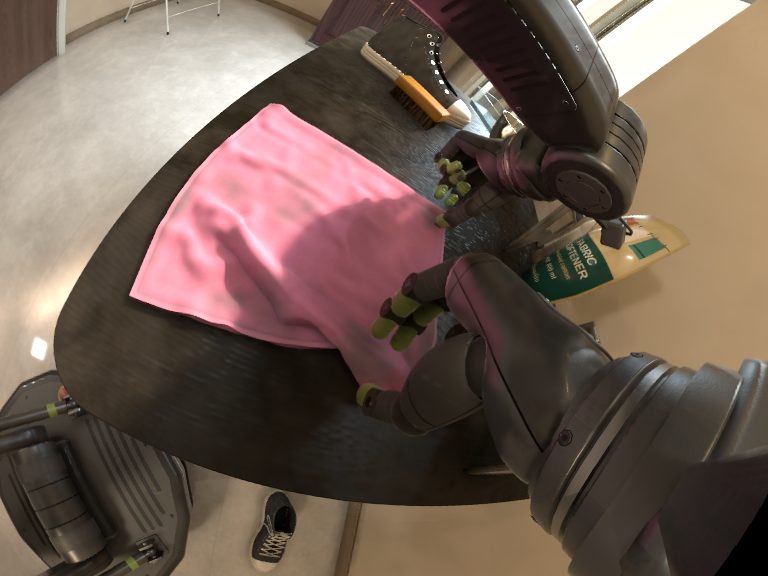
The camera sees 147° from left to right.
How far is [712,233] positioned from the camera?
271mm

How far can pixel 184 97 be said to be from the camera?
1014 millimetres

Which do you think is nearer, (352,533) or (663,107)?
(663,107)

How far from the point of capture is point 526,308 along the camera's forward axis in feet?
0.30

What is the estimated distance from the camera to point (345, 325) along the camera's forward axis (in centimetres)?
22.0

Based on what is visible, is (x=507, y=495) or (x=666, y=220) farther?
(x=666, y=220)

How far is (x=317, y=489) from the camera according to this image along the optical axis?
17.4 centimetres

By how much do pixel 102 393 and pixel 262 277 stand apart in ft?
0.47

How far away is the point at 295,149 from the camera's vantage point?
0.28 m

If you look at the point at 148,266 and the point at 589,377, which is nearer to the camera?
the point at 589,377

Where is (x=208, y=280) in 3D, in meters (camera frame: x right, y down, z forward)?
(-0.125, -0.005, 0.187)

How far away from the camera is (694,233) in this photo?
305 millimetres

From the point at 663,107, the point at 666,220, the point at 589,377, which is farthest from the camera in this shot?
the point at 663,107

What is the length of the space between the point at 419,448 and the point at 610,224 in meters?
0.27

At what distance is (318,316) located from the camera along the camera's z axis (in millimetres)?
203

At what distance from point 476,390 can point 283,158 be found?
274 millimetres

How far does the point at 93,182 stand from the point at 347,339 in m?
1.21

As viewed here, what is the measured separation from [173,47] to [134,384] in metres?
2.10

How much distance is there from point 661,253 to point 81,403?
574mm

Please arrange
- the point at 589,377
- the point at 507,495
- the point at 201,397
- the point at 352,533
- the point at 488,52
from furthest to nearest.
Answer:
the point at 352,533, the point at 507,495, the point at 201,397, the point at 488,52, the point at 589,377

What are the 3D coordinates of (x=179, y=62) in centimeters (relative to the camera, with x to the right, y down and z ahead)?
(-115.3, -127.1, 105.7)

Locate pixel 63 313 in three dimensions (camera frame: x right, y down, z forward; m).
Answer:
(-0.215, 0.017, 0.116)

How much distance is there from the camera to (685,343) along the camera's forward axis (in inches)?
10.97
